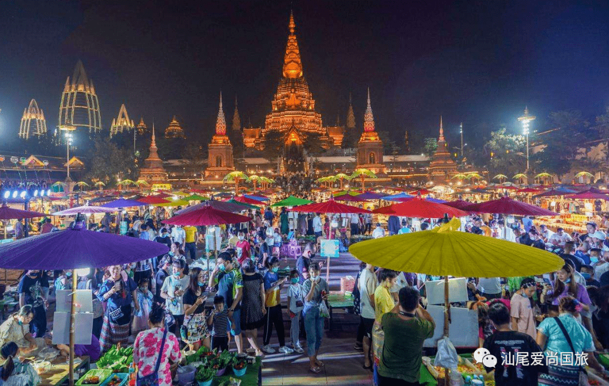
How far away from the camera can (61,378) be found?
4.23m

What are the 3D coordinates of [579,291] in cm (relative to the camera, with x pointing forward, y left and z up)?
(511, -407, -146)

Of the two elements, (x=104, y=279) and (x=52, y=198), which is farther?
(x=52, y=198)

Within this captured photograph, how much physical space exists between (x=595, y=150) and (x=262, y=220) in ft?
122

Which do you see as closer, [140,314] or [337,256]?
[140,314]

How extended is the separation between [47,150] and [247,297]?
66039 mm

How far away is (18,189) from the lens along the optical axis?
69.1 ft

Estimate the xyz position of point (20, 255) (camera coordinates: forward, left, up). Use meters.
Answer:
(3.12, 2.57, -0.57)

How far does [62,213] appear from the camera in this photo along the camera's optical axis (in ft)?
33.4

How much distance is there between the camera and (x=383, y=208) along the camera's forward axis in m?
9.23

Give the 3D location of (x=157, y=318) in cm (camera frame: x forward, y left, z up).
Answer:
(369, 157, -134)

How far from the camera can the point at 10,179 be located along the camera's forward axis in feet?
110

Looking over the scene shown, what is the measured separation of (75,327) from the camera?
4141mm

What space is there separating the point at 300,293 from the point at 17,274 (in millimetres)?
11307

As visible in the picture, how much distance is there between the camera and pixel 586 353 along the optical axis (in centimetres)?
411

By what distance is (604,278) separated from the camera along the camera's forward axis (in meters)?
6.15

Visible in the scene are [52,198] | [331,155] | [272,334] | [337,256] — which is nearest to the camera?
[272,334]

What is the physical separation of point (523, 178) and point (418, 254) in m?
43.1

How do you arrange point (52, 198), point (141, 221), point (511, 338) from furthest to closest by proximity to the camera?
point (52, 198) > point (141, 221) > point (511, 338)

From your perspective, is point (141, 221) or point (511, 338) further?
point (141, 221)

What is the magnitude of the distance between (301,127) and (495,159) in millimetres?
34433

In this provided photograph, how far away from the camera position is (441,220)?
10.7 metres

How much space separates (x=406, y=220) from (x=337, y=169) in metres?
36.2
